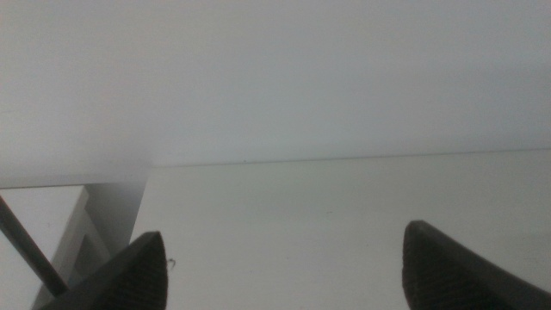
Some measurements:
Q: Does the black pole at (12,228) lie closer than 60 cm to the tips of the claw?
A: Yes.
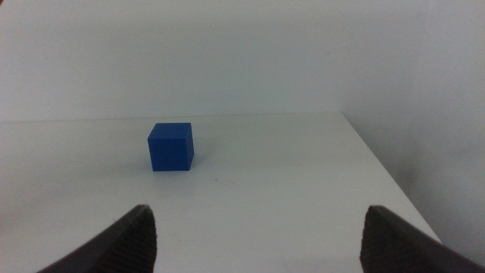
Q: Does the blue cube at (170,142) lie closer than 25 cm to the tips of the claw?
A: No.
